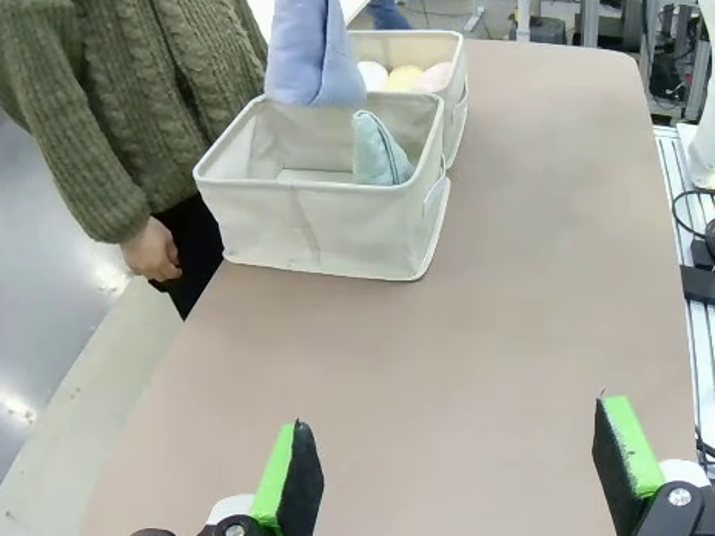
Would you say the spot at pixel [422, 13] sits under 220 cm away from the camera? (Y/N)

N

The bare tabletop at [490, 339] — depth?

59.8 cm

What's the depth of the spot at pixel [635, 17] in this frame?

270.2 cm

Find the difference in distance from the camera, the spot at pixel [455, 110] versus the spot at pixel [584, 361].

25.0 cm

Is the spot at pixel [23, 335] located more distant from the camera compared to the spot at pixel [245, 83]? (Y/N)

Y

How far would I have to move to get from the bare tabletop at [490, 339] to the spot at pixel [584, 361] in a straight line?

10.6 cm

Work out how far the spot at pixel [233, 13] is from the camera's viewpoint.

83.0 cm

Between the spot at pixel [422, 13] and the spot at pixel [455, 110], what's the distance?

370.4 cm

